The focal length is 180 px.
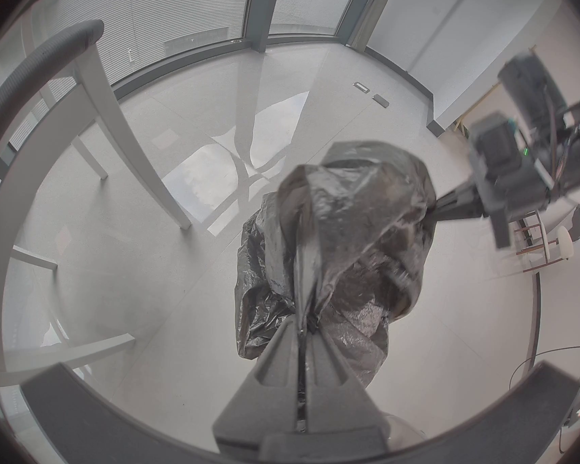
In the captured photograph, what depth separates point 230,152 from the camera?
53.6 centimetres

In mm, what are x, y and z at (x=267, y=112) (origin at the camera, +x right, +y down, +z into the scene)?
(-98, -493, 636)

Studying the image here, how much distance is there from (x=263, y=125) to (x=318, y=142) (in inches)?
8.94

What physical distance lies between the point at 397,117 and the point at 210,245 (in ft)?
4.369

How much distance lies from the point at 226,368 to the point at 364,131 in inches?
41.07

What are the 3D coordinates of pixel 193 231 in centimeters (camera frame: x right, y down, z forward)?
(-25.4, -0.1, 43.3)

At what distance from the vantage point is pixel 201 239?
0.431m

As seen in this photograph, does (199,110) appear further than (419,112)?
No

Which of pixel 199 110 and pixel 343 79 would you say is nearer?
pixel 199 110

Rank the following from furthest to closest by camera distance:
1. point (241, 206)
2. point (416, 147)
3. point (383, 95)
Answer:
point (383, 95), point (416, 147), point (241, 206)

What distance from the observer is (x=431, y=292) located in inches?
21.90

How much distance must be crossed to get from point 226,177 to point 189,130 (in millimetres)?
266

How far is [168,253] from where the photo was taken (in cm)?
39.7

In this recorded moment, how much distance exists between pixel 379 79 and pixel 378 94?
45.9cm

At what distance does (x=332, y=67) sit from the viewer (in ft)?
3.235

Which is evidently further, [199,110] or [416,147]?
[416,147]

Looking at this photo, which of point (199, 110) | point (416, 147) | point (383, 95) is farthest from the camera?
point (383, 95)

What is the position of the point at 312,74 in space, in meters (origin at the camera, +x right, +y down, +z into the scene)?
(0.137, -0.995, 0.863)

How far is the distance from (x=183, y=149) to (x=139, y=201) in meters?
0.220

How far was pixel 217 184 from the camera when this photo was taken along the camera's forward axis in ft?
1.611

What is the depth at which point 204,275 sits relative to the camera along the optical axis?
40.1 centimetres

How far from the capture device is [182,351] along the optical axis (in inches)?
12.83

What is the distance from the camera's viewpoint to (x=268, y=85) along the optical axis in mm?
715
